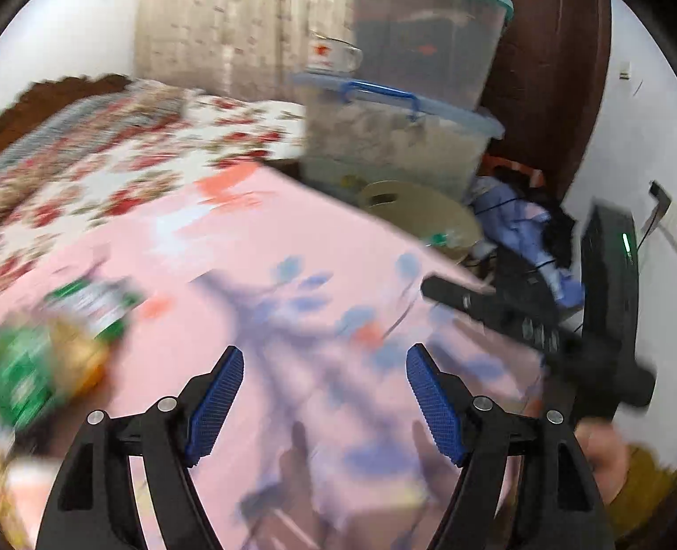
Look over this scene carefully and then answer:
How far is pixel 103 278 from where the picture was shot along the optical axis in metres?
0.232

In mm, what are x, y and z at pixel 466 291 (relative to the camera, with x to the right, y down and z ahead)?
(77, 9, 151)

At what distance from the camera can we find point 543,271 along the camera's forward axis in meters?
0.675

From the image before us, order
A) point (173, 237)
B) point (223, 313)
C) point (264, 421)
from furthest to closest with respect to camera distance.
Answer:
1. point (173, 237)
2. point (223, 313)
3. point (264, 421)

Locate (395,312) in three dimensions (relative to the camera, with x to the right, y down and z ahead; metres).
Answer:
(0.054, 0.035, 0.253)

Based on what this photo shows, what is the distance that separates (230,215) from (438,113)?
39.8 cm

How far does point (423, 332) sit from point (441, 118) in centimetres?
41.1

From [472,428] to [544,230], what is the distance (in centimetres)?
88.7

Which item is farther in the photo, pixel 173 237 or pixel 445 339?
pixel 173 237

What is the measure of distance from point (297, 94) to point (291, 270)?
124.9cm

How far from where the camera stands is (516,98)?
85.0cm

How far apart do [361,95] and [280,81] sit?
98.9cm

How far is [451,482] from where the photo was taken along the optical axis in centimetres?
14.1

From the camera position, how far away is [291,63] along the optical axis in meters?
1.018

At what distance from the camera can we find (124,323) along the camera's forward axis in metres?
0.196

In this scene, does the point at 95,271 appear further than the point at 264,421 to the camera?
Yes

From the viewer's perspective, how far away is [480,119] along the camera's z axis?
1.249ft

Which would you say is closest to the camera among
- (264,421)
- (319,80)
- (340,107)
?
(264,421)

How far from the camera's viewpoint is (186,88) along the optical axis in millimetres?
1267

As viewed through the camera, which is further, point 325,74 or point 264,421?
point 325,74

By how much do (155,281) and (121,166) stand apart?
0.809 m

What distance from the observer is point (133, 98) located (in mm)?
993

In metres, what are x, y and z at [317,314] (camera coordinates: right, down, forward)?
(-0.019, 0.035, 0.239)
